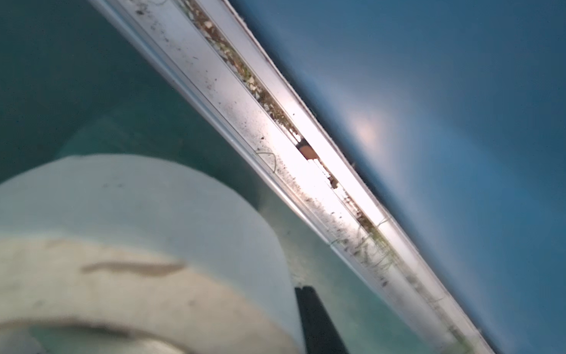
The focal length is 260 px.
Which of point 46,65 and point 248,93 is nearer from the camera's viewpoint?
point 46,65

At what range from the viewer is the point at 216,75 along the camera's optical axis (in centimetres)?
10.3

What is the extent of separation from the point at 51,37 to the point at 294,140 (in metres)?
0.10

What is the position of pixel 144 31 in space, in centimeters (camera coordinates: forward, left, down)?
(8.9, 5.2, -5.1)

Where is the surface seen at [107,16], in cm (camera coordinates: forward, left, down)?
(7.9, 5.9, -5.1)

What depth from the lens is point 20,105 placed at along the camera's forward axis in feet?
0.26

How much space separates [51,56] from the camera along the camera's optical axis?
0.251ft

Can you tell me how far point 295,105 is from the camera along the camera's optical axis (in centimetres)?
11.9

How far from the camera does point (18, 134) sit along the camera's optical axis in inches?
3.17

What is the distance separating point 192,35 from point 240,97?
0.03 meters

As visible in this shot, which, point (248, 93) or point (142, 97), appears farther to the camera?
point (248, 93)

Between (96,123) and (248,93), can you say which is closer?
(96,123)

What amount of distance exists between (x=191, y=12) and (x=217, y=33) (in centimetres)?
1.2

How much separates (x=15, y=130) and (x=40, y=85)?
1.8 centimetres

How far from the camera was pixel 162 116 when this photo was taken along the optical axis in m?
0.09

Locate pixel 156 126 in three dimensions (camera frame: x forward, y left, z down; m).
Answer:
(0.094, 0.049, -0.018)

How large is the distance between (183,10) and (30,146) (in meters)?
0.07

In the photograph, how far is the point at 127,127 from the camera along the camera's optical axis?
0.299ft

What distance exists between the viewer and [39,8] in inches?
2.81

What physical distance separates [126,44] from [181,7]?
0.03 meters

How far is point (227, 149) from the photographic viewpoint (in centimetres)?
10.6
